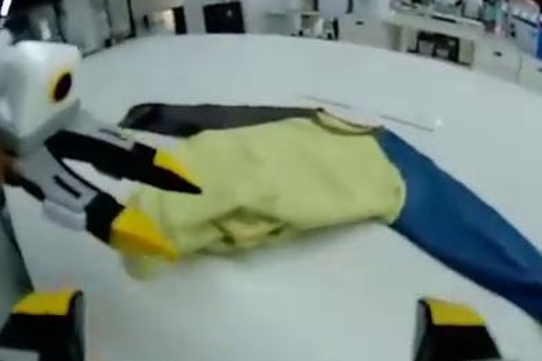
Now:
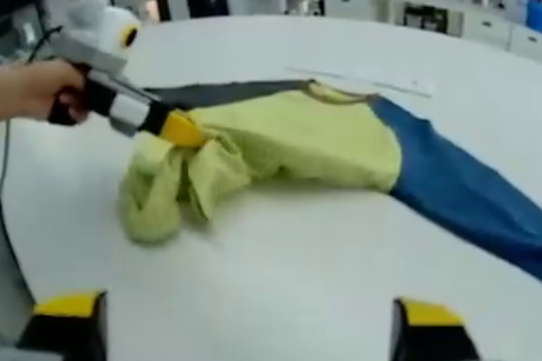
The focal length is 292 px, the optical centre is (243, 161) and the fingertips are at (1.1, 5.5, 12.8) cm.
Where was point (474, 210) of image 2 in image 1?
[472, 246]
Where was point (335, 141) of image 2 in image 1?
[340, 172]
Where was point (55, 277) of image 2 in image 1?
[61, 274]
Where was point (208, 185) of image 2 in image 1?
[212, 208]
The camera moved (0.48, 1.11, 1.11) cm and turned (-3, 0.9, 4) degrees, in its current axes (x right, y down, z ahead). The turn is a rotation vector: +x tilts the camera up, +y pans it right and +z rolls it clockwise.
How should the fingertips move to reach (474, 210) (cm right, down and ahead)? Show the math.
In image 1: (472, 246)
Lens distortion: too large to triangulate
Depth ≈ 22.3 cm
Right of the camera ≈ 23.3 cm
Down from the camera ≈ 5.0 cm
Offset = (right, down, depth) - fingertips = (23.3, 5.0, 22.3) - (1.1, 5.5, 12.8) = (22.2, -0.5, 9.5) cm
Would closing now pinch that exact spot? no
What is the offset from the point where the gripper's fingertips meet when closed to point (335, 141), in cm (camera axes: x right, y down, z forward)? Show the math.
In image 1: (340, 172)
Lens distortion: small
Without the rotation = (340, 172) rotated by (3, -0.9, -4) degrees = (335, 150)
Shift in y = 150 - 141 = 9 px, too small to triangulate
Depth ≈ 33.1 cm
Right of the camera ≈ 10.7 cm
Down from the camera ≈ -2.3 cm
Offset = (right, down, depth) - fingertips = (10.7, -2.3, 33.1) - (1.1, 5.5, 12.8) = (9.6, -7.8, 20.3) cm
Would closing now pinch that exact spot? no
